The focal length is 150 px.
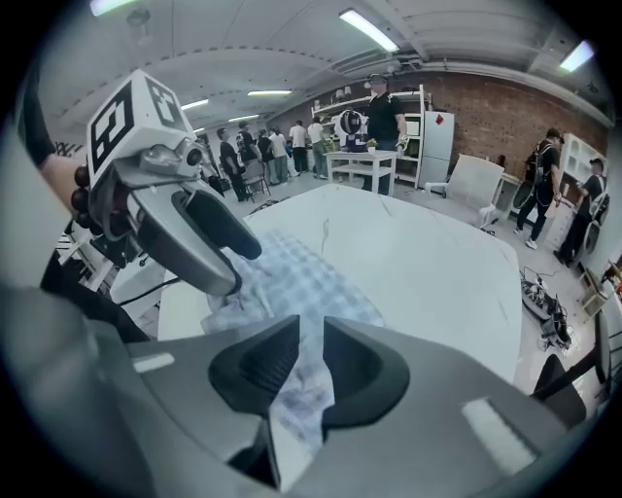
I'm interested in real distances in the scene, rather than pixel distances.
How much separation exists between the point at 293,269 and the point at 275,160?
4149 mm

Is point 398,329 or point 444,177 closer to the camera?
point 398,329

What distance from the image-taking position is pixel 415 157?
7.684ft

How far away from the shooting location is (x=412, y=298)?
0.18 meters

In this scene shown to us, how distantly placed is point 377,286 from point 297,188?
3.41 metres

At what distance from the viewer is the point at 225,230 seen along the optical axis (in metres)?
0.15

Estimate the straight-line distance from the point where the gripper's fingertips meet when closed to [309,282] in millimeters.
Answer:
121

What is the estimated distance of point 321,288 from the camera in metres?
0.22

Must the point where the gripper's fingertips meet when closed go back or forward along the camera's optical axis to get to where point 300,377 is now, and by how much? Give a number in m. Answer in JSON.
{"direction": "forward", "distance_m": 0.022}

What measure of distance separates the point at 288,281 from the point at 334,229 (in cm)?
17.8

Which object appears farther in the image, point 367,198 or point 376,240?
point 367,198

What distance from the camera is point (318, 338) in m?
0.16

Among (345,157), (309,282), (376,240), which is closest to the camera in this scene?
(309,282)

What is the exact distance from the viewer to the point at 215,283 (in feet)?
0.28

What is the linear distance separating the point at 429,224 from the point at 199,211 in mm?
452

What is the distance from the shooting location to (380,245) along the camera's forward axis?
0.28 meters

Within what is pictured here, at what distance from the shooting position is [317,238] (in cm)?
32.8

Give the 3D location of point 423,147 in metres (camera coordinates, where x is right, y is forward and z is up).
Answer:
(2.015, 2.057, 1.803)

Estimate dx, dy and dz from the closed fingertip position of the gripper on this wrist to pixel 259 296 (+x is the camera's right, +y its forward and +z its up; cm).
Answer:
(-7.9, 10.3, -2.7)

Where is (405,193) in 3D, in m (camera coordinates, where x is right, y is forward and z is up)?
(1.702, 2.413, 0.960)

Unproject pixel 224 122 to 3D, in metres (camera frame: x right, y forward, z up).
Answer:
(-3.422, 4.025, 4.604)

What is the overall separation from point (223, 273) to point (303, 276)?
161 millimetres

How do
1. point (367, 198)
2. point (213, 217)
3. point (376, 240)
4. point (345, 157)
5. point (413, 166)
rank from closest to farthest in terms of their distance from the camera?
point (213, 217)
point (376, 240)
point (367, 198)
point (345, 157)
point (413, 166)

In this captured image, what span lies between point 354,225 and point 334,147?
1805 mm

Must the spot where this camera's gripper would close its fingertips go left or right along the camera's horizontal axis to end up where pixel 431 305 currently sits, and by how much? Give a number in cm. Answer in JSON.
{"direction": "right", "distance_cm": 17.5}

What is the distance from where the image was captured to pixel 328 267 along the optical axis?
25.0 cm

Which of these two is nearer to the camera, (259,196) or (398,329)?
(398,329)
